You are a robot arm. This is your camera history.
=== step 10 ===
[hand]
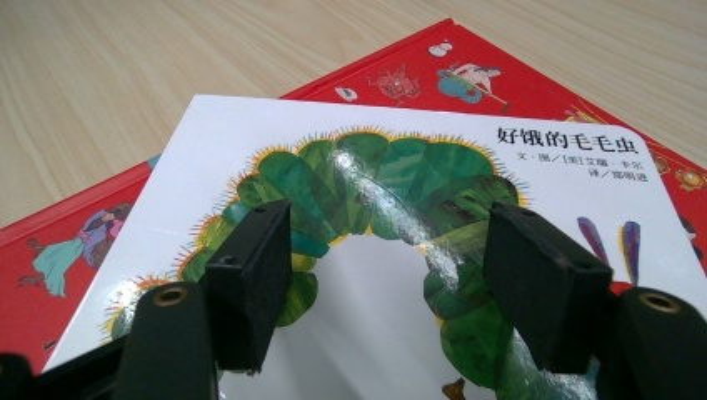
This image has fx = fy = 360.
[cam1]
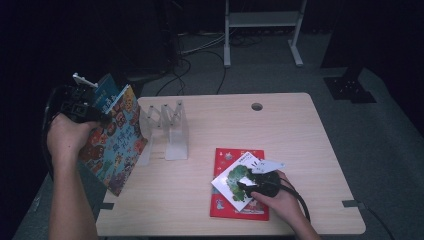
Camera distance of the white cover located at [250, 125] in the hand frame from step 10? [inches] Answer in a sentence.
The camera is 5.5 inches from the white cover located at [250, 125] in the hand frame from step 10.
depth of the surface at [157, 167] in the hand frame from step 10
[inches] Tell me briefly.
Around 5.1 inches.
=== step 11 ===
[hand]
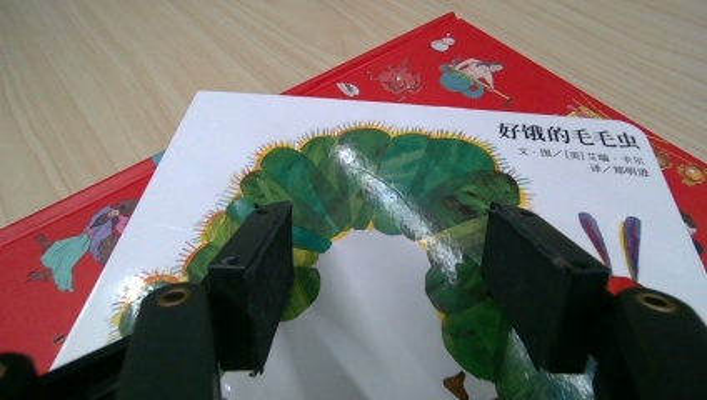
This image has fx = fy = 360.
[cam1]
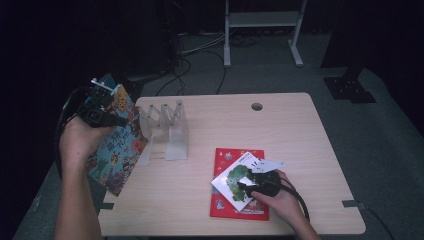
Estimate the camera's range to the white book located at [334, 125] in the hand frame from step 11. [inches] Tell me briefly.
Roughly 5.5 inches.
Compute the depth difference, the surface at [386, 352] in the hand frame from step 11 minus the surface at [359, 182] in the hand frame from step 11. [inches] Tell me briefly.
Roughly -1.2 inches.
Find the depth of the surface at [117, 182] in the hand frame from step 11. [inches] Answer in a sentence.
The camera is 5.8 inches from the surface at [117, 182] in the hand frame from step 11.
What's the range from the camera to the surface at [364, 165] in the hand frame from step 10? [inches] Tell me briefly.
Around 5.1 inches.
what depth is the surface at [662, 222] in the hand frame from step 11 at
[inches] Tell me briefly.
4.5 inches from the camera.
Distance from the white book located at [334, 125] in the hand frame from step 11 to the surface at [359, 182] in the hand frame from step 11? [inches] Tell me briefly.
About 1.1 inches, straight-line.
